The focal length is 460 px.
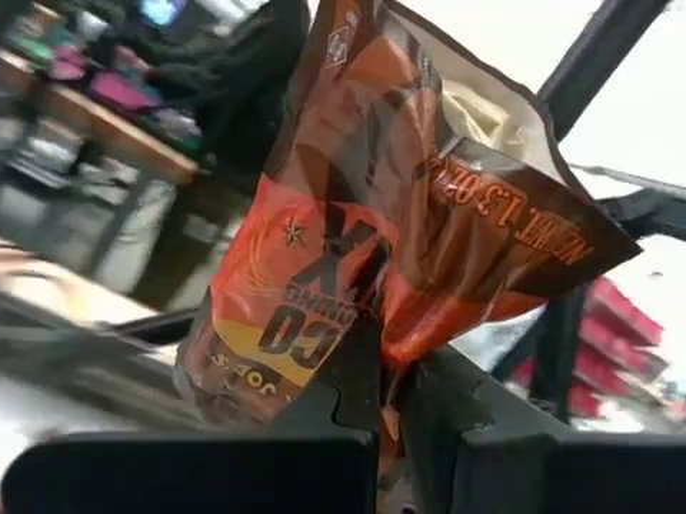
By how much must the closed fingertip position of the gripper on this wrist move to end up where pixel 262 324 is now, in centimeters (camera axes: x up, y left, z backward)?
(0.4, 3.0, -0.3)

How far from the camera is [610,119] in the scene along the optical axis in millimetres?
2539

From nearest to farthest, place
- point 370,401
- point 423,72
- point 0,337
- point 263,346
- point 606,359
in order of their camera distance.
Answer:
point 370,401 < point 423,72 < point 263,346 < point 0,337 < point 606,359

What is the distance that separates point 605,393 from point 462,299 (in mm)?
2782

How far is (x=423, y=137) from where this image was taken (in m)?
0.086

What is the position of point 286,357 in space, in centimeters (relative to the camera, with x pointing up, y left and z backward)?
(-2.4, 1.4, -11.1)

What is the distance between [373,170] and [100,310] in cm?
45.1

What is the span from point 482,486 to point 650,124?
3.075 m

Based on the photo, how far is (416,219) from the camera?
0.085m

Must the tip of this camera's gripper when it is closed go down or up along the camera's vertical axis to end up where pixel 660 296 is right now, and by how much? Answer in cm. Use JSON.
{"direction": "down", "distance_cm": 19.2}

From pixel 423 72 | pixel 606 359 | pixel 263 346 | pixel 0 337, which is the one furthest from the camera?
pixel 606 359

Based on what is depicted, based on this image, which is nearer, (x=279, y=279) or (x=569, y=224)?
(x=569, y=224)

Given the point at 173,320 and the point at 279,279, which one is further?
the point at 173,320

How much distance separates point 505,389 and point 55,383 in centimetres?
38.0

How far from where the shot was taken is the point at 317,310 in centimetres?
10.8

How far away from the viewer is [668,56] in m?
2.470

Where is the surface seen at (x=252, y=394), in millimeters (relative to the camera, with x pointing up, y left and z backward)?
(-34, 22, -114)

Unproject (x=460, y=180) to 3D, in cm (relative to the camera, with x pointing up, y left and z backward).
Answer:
(1.4, -2.1, -8.4)

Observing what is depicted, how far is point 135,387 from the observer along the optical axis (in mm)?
381

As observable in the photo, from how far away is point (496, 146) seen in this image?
0.086 m

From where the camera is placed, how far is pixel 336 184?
0.103 metres

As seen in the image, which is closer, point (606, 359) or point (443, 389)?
point (443, 389)

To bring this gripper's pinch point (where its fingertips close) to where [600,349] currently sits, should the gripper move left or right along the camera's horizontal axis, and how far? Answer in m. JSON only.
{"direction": "right", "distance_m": 1.309}

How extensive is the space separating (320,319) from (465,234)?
4.1cm

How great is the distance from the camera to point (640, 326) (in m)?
2.309

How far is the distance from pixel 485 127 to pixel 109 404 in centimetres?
37.8

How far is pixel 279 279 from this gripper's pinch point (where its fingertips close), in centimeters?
3.0
